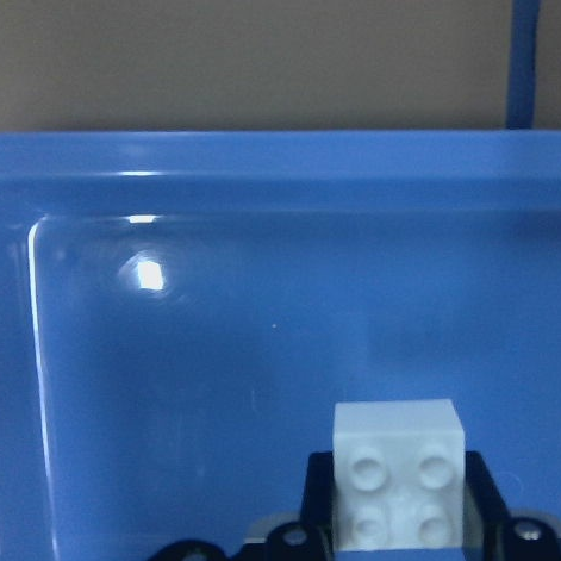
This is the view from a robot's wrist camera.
Prompt: How far does the camera sit from the block?
Response: 13.7cm

Prompt: Width across the block, please.
Response: 3.2cm

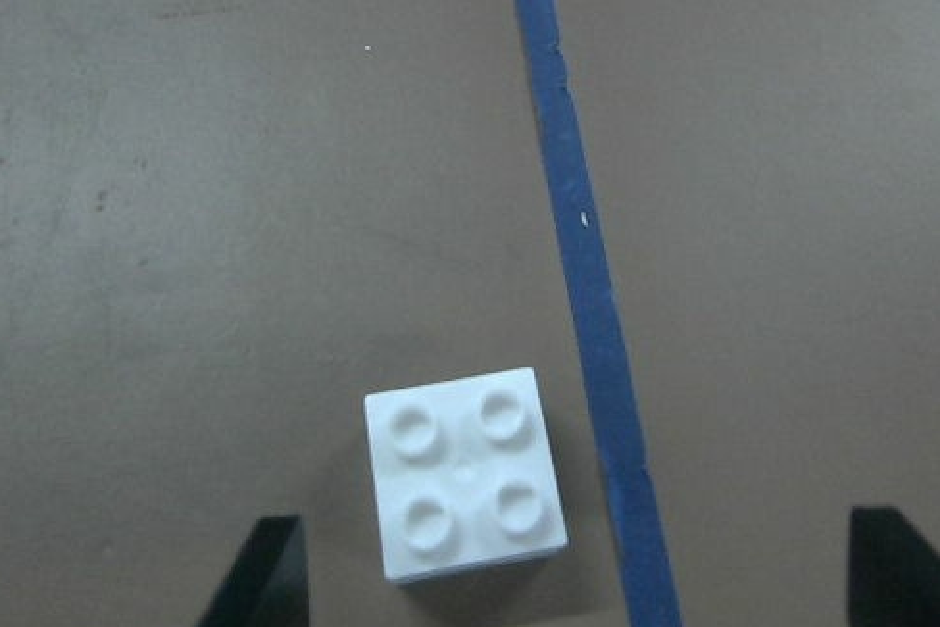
Prompt: How far does the camera sit from the block?
Response: 15.6cm

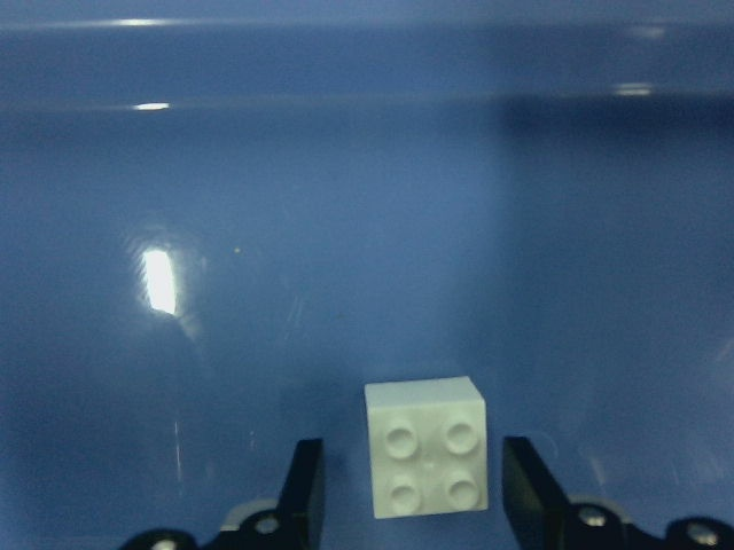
Prompt: How far does the camera sit from the block?
Response: 14.2cm

